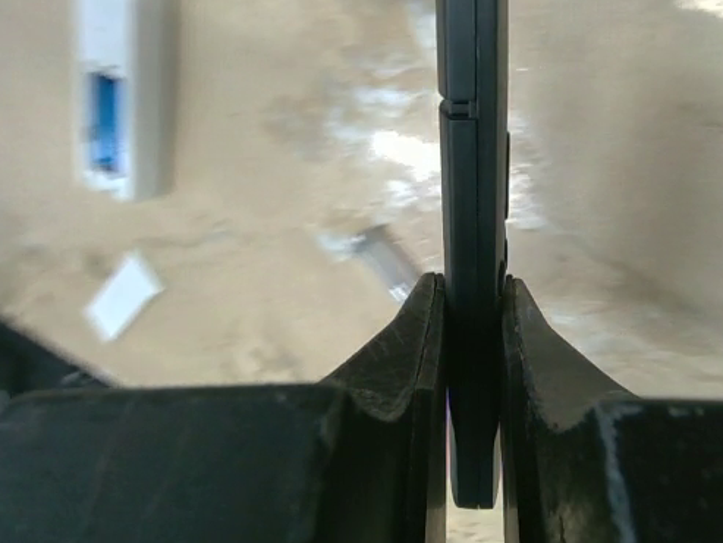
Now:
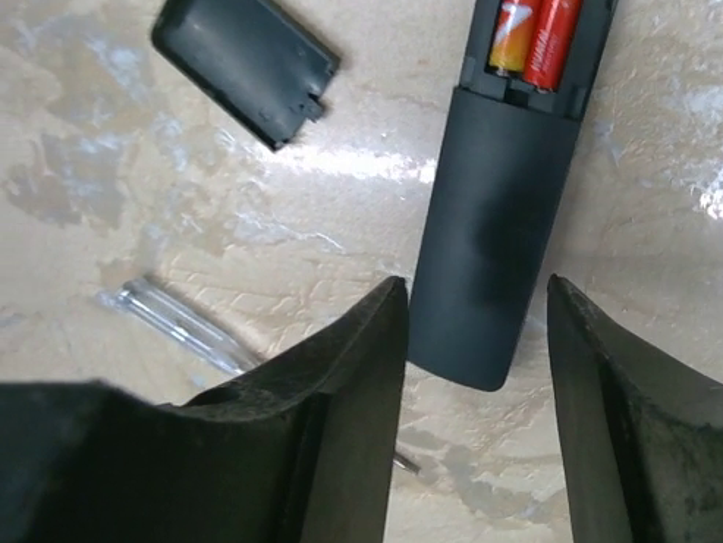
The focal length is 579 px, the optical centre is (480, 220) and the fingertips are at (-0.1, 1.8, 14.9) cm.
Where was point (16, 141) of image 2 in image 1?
[293, 75]
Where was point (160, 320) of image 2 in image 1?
[383, 275]
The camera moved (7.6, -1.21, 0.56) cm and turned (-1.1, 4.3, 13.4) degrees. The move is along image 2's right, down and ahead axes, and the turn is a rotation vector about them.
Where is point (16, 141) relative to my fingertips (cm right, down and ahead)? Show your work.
In image 1: (293, 75)
Lens distortion: small
Without the rotation = (293, 75) rotated by (1.1, -4.3, -13.4) degrees = (212, 113)
Shift in x = 212 - 16 = 196 px
Pixels from centre = 212 - 480 = -268 px
Depth = (focal length · move right - pixels from centre · move ahead) / shift = (579 · 7.6 - (-268) · 0.56) / 196 = (4400.4 - (-150.08)) / 196 = 4550.48 / 196 = 23.2 cm
Right of the camera ≈ -18.9 cm
Down from the camera ≈ -3.2 cm
Offset = (right, down, depth) - fingertips = (-18.9, -3.2, 23.2) - (-0.1, 1.8, 14.9) = (-18.8, -5.0, 8.3) cm
Between the fingers? no
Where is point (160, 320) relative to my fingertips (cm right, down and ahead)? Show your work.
In image 1: (383, 275)
Lens distortion: small
Without the rotation = (383, 275) rotated by (1.1, -4.3, -13.4) degrees = (353, 291)
Shift in x = 353 - 160 = 193 px
Pixels from centre = 353 - 480 = -127 px
Depth = (focal length · move right - pixels from centre · move ahead) / shift = (579 · 7.6 - (-127) · 0.56) / 193 = (4400.4 - (-71.12)) / 193 = 4471.52 / 193 = 23.2 cm
Right of the camera ≈ -13.0 cm
Down from the camera ≈ 4.1 cm
Offset = (right, down, depth) - fingertips = (-13.0, 4.1, 23.2) - (-0.1, 1.8, 14.9) = (-12.9, 2.3, 8.3) cm
Between the fingers? no
